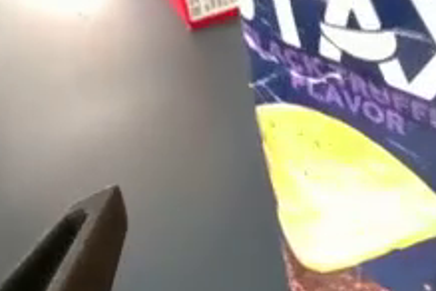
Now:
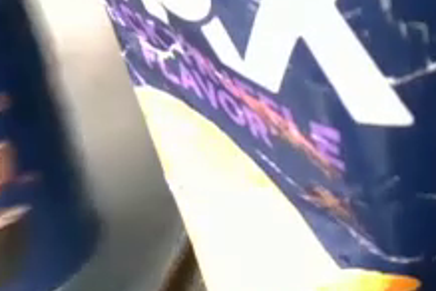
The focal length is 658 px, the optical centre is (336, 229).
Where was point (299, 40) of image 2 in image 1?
moved
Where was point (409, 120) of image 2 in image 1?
moved
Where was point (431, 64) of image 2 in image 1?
moved
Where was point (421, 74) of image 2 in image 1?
moved
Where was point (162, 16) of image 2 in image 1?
on the gripper
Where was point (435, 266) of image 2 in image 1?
on the gripper
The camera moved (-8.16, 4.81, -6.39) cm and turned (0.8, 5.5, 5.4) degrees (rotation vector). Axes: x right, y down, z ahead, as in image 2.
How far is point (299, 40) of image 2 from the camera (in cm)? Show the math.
Match in image 1: it moved, so can't triangulate
Estimated depth ≈ 5.2 cm
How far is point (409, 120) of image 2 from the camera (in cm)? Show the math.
Match in image 1: it moved, so can't triangulate
Estimated depth ≈ 5.5 cm
